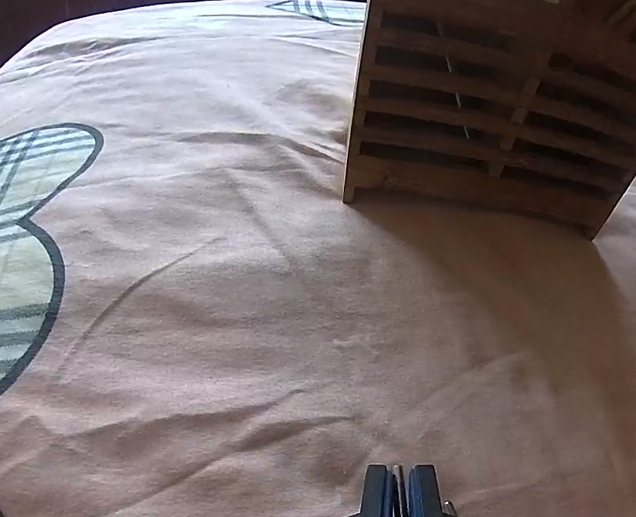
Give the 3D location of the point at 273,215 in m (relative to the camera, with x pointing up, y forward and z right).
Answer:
(0.020, 0.215, -0.020)

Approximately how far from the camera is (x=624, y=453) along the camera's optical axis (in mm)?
143

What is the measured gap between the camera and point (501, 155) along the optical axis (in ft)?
0.669

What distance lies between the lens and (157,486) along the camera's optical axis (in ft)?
0.422

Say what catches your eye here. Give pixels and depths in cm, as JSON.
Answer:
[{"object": "bench", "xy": [238, 325], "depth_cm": 17.2}, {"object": "wooden holder", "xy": [515, 114], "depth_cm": 18.8}]

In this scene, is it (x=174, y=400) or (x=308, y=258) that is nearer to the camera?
(x=174, y=400)

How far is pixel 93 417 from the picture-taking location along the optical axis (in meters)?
0.142

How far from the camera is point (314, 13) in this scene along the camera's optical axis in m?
0.432

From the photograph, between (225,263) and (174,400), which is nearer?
(174,400)

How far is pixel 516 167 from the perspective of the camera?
0.211 metres

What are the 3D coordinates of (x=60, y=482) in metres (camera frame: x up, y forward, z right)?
(-0.065, 0.126, -0.087)

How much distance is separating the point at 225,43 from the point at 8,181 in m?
0.203

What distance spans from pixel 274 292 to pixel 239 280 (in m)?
0.015

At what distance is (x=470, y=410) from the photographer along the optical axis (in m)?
0.155

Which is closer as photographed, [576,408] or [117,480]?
[117,480]

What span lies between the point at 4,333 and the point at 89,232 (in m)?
0.060

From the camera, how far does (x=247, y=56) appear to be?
1.118 feet

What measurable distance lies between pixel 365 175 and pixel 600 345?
0.131 meters
